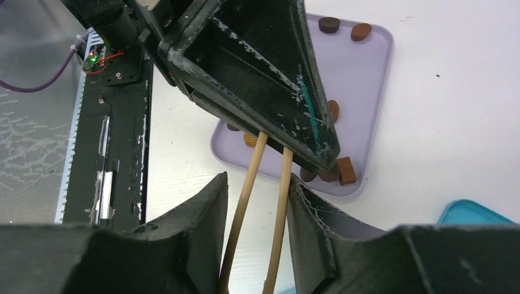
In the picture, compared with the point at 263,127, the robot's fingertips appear lower.
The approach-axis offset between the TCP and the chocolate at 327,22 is 14.2 in.
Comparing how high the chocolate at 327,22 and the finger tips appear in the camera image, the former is higher.
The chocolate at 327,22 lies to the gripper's right.
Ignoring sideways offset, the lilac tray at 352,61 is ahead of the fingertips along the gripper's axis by 11.6 in.
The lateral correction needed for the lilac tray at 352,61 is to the right.
